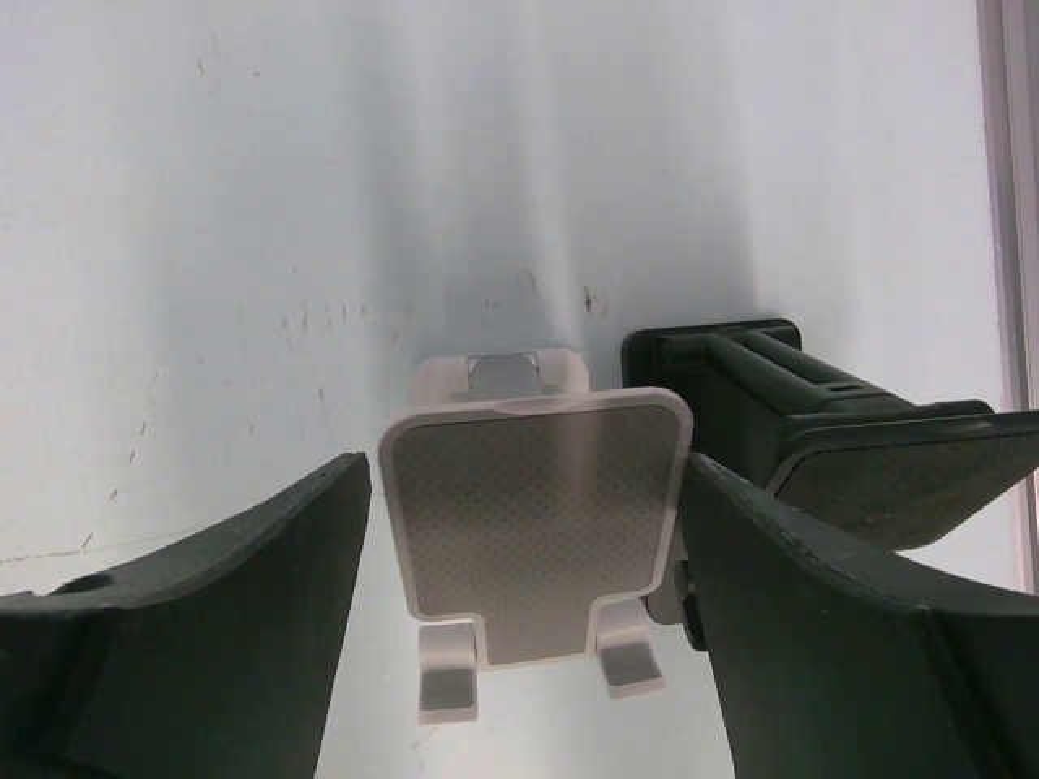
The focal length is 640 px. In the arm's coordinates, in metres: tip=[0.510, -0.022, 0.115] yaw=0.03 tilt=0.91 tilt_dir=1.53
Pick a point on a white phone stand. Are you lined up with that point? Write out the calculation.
White phone stand: at (536, 534)
Spot straight below the gripper: (521, 465)
Offset right in the image ≈ 0.004 m
Offset up in the image ≈ -0.016 m
Image right, in the arm's axes = (cos(yaw), sin(yaw)) = (cos(0.03), sin(0.03)) = (1.000, 0.030)
Image up, in the arm's axes = (-sin(yaw), cos(yaw)) = (-0.030, 1.000)
Move = offset right · image right + offset up · image up = 0.004 · (1.000, 0.030) + (-0.016) · (-0.030, 1.000) = (0.004, -0.016) m
New position = tip + move = (0.510, -0.022) + (0.004, -0.016) = (0.514, -0.038) m
Length of the move = √(0.004² + (-0.016)²) = 0.016 m
Lined up (within 0.02 m)? 0.016 < 0.02, so yes
